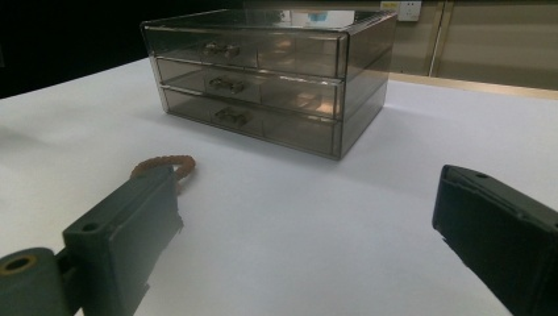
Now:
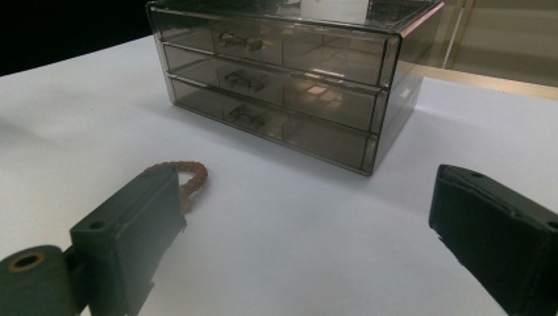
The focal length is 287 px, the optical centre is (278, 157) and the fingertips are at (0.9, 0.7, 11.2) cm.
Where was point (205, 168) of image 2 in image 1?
[193, 159]
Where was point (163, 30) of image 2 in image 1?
[156, 46]
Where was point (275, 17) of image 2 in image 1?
[250, 27]
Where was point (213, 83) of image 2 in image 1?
[201, 89]
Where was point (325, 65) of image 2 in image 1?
[295, 64]
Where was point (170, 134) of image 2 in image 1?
[163, 137]
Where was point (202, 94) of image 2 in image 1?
[192, 101]
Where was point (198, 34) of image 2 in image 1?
[187, 47]
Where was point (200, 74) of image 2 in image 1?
[188, 81]
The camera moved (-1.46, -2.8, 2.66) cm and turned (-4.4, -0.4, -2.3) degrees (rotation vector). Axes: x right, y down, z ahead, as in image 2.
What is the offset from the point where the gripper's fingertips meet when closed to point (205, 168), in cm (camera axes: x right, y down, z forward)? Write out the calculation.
Match in image 1: (193, 159)
Lens distortion: small
Without the rotation = (193, 159) rotated by (4.4, 0.4, 2.3) degrees = (195, 134)
Disparity in y = 134 - 168 = -34 px
Pixels from centre = 134 - 157 = -23 px
Depth = (focal length * move down - pixels from centre * move ahead) / disparity = (287 * (-2.8) - (-23) * 2.66) / (-34) = (-803.6 - (-61.18)) / (-34) = -742.42 / (-34) = 21.8 cm
Right of the camera = (x - centre x) * depth / focal length = (205 - 278) * 21.8 / 287 = -5.5 cm
Down from the camera = (y - centre y) * depth / focal length = (168 - 157) * 21.8 / 287 = 0.8 cm
From the fingertips = (right, down, depth) - fingertips = (-5.5, 0.8, 21.8) - (0.9, 0.7, 11.2) = (-6.4, 0.1, 10.6) cm
Between the fingers? no
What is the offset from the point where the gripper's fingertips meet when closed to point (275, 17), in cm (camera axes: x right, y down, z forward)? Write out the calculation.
Match in image 1: (250, 27)
Lens distortion: small
Without the rotation = (250, 27) rotated by (4.4, 0.4, 2.3) degrees = (257, -2)
Disparity in y = -2 - 17 = -19 px
Pixels from centre = -2 - 157 = -159 px
Depth = (focal length * move down - pixels from centre * move ahead) / disparity = (287 * (-2.8) - (-159) * 2.66) / (-19) = (-803.6 - (-422.94)) / (-19) = -380.66 / (-19) = 20.0 cm
Right of the camera = (x - centre x) * depth / focal length = (275 - 278) * 20.0 / 287 = -0.2 cm
Down from the camera = (y - centre y) * depth / focal length = (17 - 157) * 20.0 / 287 = -9.8 cm
From the fingertips = (right, down, depth) - fingertips = (-0.2, -9.8, 20.0) - (0.9, 0.7, 11.2) = (-1.1, -10.5, 8.8) cm
Between the fingers? no
